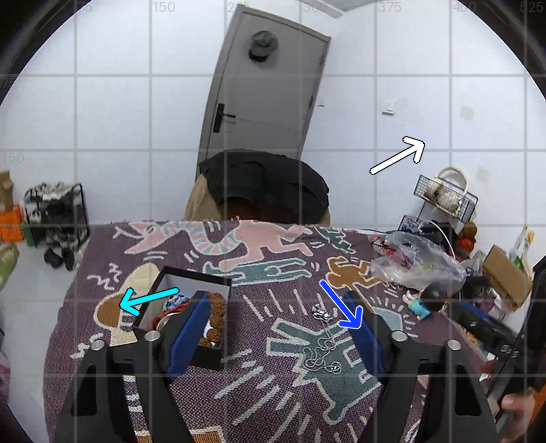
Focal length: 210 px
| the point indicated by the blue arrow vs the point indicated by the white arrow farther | point indicated by the white arrow |
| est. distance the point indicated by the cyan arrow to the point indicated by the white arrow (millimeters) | 1222 |
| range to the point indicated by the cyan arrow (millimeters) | 243 |
